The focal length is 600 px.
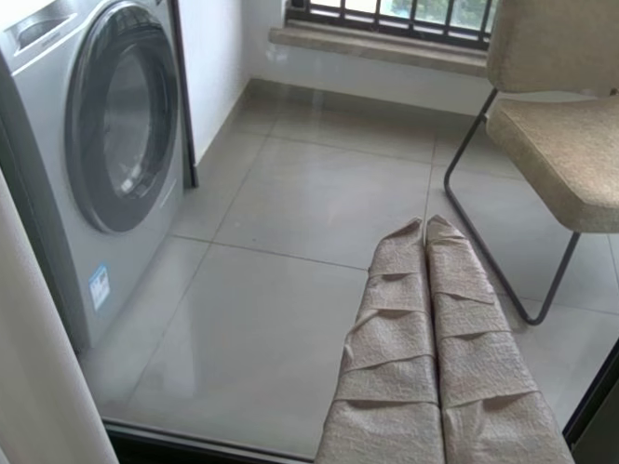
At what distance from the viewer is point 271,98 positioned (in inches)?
56.63

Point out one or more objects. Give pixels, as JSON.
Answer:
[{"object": "washing machine", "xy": [73, 108]}]

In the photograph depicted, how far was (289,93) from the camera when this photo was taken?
1.42m

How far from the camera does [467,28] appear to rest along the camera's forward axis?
1.28 metres

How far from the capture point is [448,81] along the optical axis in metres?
1.29

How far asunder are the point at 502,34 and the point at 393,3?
1.116 feet

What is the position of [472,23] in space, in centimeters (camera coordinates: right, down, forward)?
(35.3, -44.9, 127.8)

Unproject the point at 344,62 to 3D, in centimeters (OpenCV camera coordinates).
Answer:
(8.2, -37.3, 134.0)

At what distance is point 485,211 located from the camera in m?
1.15

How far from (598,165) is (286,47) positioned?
75.1 cm

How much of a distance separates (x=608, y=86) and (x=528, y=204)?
0.26 meters

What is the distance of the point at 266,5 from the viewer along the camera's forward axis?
4.378 feet

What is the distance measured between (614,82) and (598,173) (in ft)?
0.91

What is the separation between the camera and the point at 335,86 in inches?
54.23

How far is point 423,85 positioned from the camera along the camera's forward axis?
1.31 meters
